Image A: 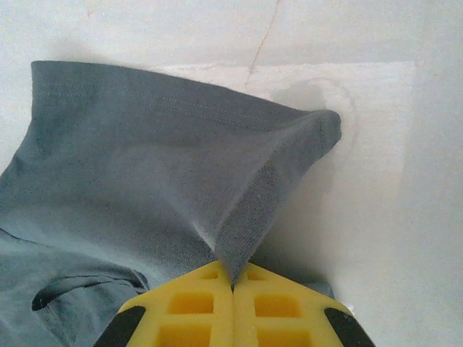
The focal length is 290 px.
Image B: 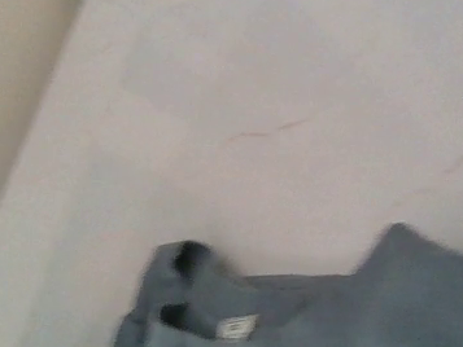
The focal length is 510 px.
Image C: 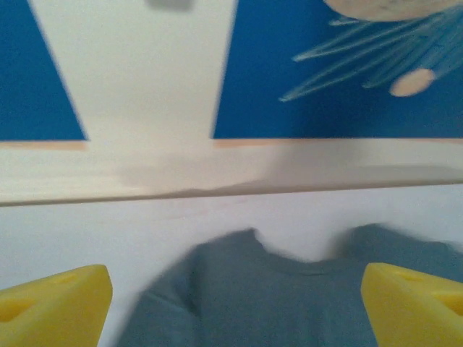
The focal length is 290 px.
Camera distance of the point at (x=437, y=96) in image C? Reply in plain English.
Depth: 293mm.

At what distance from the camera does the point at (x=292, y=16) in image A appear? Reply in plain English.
I'd estimate 154mm.

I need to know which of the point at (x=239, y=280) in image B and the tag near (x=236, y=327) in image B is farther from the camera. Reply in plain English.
The farther one is the point at (x=239, y=280) in image B.

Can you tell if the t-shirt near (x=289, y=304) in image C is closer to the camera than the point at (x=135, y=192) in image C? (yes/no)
yes

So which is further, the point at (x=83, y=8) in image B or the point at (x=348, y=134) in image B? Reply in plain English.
The point at (x=83, y=8) in image B, it's more distant.

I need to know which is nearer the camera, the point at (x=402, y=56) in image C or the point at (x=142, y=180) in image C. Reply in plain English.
the point at (x=402, y=56) in image C

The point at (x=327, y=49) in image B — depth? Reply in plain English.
Somewhere near 365mm.

